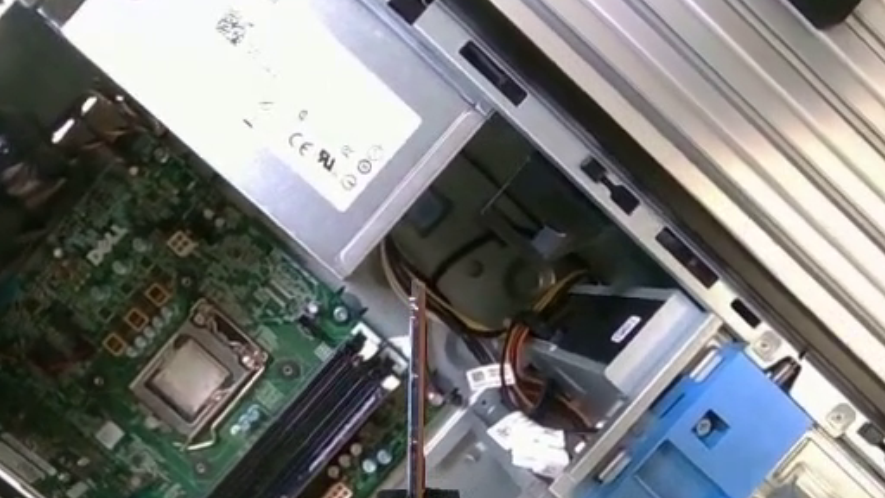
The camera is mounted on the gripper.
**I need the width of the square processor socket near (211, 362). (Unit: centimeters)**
6.7

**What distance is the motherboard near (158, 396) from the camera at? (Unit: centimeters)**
38.0

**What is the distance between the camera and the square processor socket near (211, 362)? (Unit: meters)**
0.379

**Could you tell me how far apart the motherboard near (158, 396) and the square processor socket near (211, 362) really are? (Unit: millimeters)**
36

